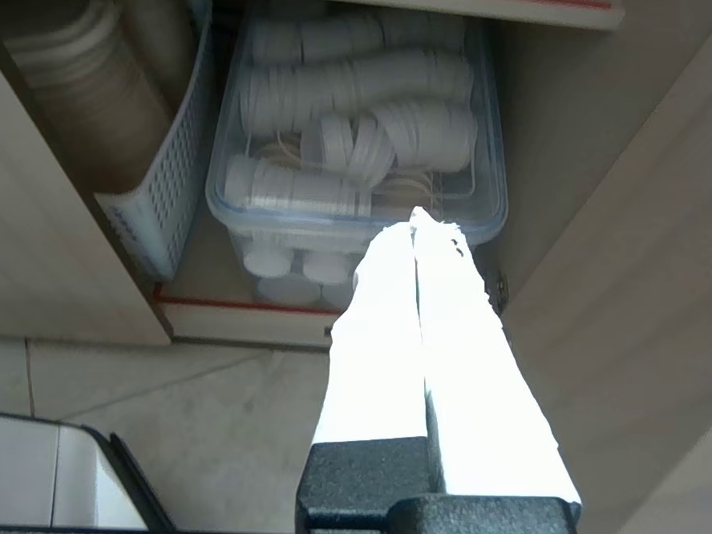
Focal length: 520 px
Operator: what depth is point <147, 342> at
[mm]
Robot: 660
Operator: Depth estimate for point <86, 89>, please. [mm]
Robot: 478
Operator: please estimate depth for point <554, 325>
[mm]
Robot: 444
Operator: Between the white perforated basket located at <165, 191> and point <147, 342>, what's the distance in mm?
Robot: 203
Operator: How distant is point <162, 139> from point <554, 325> in mm?
Robot: 451
Operator: Using depth, how far is point <86, 89> from point <239, 515> in mm?
Robot: 496
